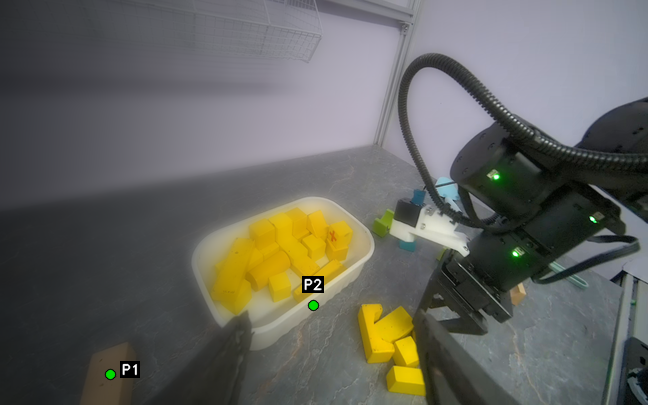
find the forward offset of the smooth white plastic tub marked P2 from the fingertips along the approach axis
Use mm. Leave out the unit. 141
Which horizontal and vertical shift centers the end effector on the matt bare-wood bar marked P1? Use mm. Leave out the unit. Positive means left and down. +207, +150
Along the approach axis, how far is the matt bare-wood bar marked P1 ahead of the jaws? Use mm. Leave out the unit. 61
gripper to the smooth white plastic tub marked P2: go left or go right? left
